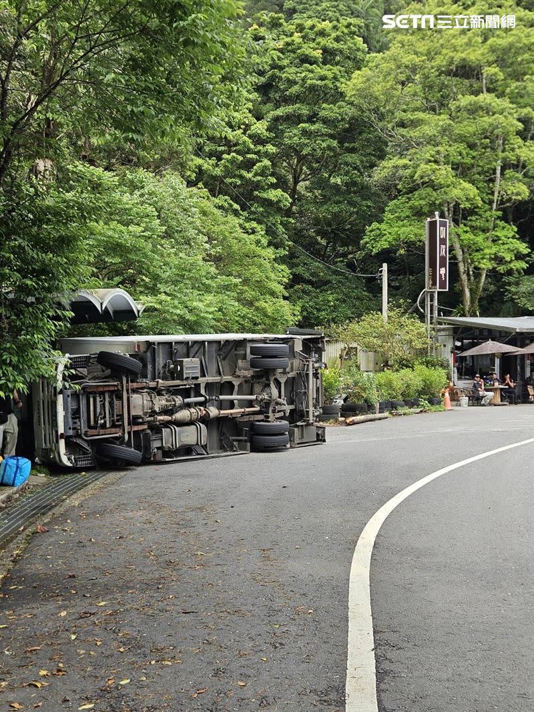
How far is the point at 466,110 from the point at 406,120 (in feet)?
10.6

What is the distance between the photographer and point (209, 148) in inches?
1404

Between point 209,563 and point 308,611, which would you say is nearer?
point 308,611

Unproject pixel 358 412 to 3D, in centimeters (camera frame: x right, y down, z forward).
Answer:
(305, 189, 2419)

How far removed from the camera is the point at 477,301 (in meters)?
41.1

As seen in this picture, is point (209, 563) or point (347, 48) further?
point (347, 48)

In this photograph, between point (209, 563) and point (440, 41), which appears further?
point (440, 41)

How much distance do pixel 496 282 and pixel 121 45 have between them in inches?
1491

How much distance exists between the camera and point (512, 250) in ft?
130

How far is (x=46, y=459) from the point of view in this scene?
12164 mm

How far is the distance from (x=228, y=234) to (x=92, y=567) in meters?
21.0

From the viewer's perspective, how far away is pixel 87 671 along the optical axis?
4375 millimetres

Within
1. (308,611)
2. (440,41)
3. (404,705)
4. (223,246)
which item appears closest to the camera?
(404,705)

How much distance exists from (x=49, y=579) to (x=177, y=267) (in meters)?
14.7

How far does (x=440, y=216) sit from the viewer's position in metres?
40.3

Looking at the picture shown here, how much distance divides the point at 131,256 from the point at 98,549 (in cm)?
1273

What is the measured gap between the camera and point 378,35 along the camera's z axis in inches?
1805

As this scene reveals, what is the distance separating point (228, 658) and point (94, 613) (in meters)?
1.37

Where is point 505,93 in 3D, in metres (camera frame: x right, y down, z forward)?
(12.88, -14.18, 39.06)

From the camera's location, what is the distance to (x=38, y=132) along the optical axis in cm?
1026

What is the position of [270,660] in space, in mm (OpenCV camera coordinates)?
(19, 1886, 4488)

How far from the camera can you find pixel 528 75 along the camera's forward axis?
38.4 metres

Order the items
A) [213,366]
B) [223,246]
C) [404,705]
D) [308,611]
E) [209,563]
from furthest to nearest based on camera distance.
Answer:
[223,246] → [213,366] → [209,563] → [308,611] → [404,705]
